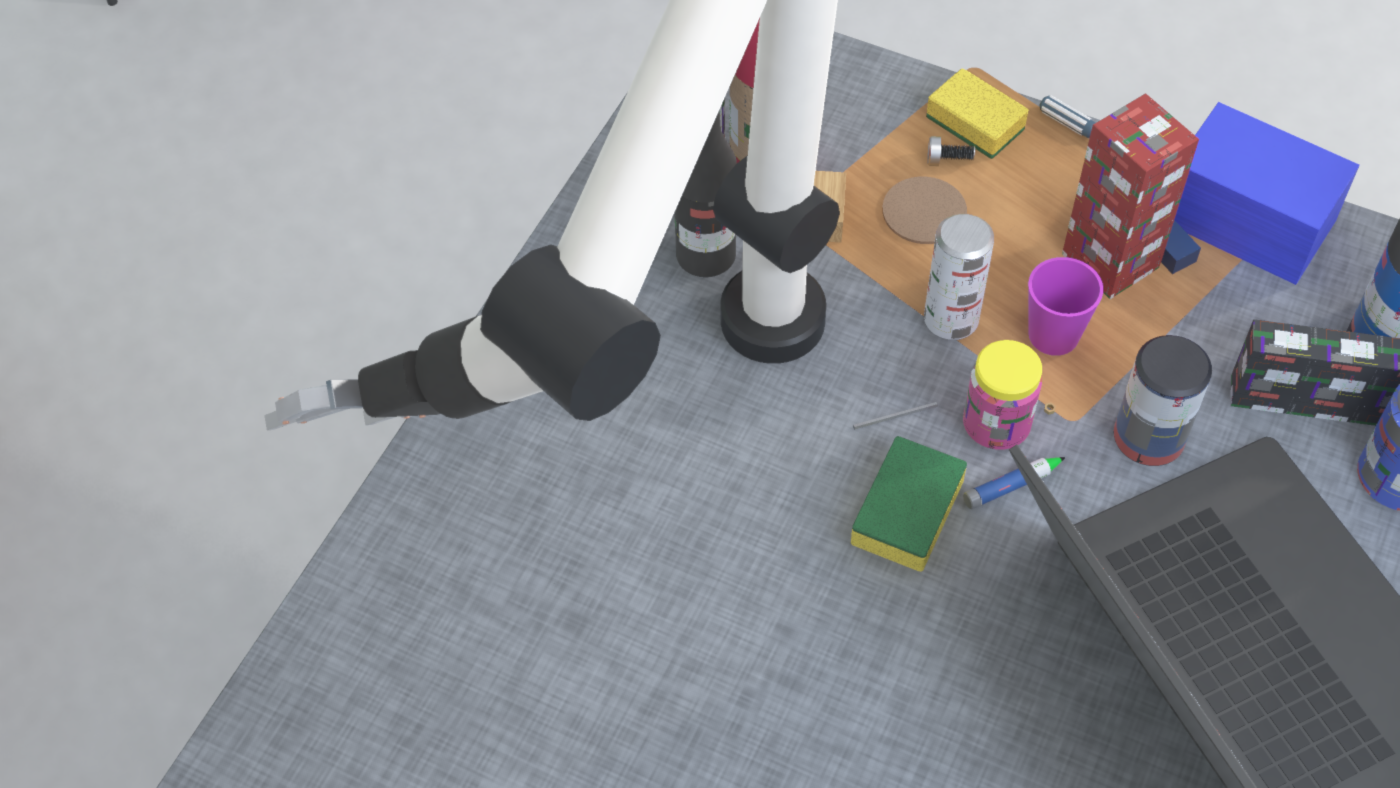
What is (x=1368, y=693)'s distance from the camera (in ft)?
5.13

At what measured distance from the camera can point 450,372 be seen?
1.20 meters

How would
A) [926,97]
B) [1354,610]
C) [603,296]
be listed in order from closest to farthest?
[603,296] < [1354,610] < [926,97]

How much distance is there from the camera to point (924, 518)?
1.64 m

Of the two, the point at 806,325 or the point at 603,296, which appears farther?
the point at 806,325

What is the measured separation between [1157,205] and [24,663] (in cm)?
146.9

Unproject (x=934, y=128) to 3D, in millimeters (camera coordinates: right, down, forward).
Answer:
(245, -277, 1936)

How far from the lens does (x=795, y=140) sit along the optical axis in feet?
5.08

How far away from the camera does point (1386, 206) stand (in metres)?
2.66

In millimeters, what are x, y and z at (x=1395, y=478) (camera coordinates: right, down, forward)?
(613, 74, 1635)

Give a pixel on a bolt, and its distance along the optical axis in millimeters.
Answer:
[947,151], 1893 millimeters

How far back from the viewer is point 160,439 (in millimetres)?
2466

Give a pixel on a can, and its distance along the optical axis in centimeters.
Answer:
(958,276), 169.8 centimeters

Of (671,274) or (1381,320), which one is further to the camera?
(671,274)

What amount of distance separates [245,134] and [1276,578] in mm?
1732

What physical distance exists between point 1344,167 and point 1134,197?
0.818 ft

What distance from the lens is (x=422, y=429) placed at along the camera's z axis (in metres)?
1.74

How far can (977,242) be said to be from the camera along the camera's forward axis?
1.68 m

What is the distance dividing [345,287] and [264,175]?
0.25 m
